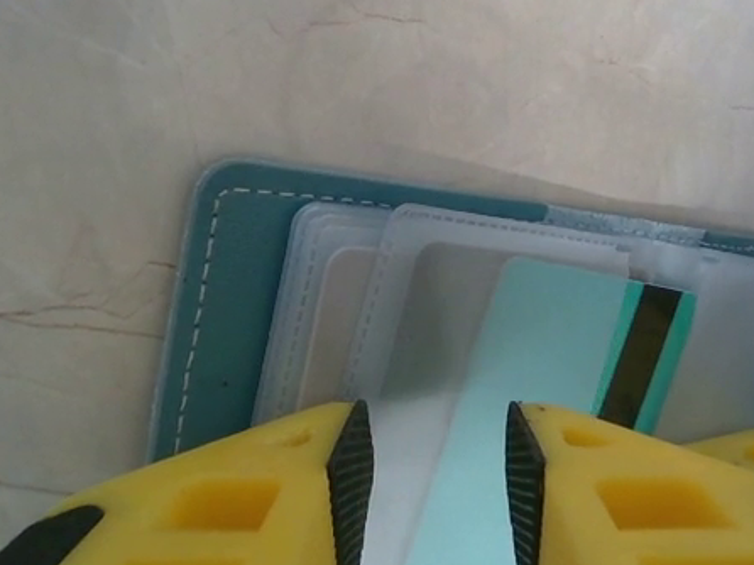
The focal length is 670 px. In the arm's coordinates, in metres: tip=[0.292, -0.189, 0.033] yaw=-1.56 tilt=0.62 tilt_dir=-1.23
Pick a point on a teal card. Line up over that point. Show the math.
Teal card: pixel (551, 320)
Spot straight below the gripper: (401, 405)
Error right in the picture: about 0.027 m
Error up in the picture: about 0.008 m
Picture right, in the arm's axes = (cos(yaw), sin(yaw)) = (cos(-1.56), sin(-1.56)) = (0.011, -1.000)
Picture up, in the arm's axes = (-sin(yaw), cos(yaw)) = (1.000, 0.011)
Move = error right * picture right + error up * picture up = 0.027 * (0.011, -1.000) + 0.008 * (1.000, 0.011) = (0.008, -0.027) m
New position = tip + move = (0.292, -0.189) + (0.008, -0.027) = (0.300, -0.216) m
Length of the move = sqrt(0.008^2 + (-0.027)^2) = 0.028 m
Lined up before the move (within 0.02 m)? 0.028 >= 0.02, so no
